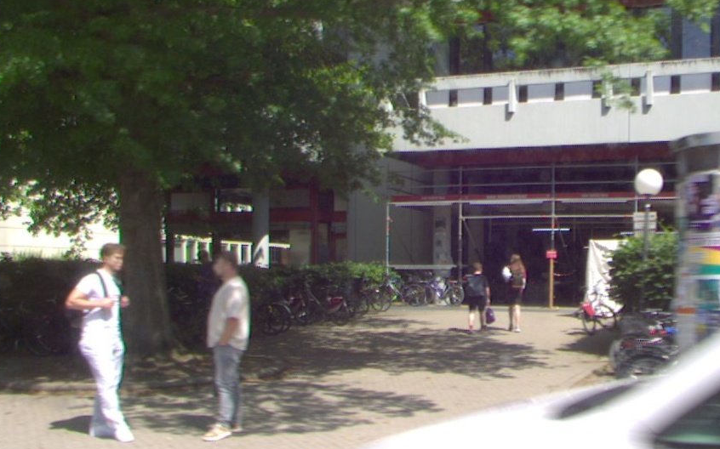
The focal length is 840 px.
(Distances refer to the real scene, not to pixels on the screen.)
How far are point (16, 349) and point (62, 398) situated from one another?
5921mm

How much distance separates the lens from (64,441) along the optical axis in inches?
309

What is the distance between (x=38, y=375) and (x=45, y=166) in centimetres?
269

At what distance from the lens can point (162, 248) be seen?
41.3 ft

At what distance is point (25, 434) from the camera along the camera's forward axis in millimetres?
8215

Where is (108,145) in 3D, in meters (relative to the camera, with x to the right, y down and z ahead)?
(-3.34, -1.00, 12.05)

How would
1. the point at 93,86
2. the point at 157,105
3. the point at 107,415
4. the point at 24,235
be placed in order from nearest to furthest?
the point at 107,415 < the point at 93,86 < the point at 157,105 < the point at 24,235

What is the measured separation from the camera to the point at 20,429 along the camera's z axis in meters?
8.43

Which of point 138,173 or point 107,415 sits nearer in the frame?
point 107,415

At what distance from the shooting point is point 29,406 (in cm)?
981

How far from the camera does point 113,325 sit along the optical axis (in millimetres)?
8235

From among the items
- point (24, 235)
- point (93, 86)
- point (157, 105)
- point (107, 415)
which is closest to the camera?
point (107, 415)

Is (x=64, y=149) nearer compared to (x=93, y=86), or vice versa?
(x=93, y=86)

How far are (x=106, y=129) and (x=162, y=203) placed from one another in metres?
1.82

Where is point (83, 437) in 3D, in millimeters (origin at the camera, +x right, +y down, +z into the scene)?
(-2494, 1900, 7998)

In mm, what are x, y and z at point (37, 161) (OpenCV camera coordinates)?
(-4066, -744, 11528)

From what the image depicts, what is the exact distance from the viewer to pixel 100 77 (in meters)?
10.6

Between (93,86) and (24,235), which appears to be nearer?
(93,86)

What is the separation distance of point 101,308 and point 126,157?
3894mm

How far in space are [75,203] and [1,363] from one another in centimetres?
3615

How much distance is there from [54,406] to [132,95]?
429 centimetres

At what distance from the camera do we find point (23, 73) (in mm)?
10464

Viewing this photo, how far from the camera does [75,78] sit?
1073cm
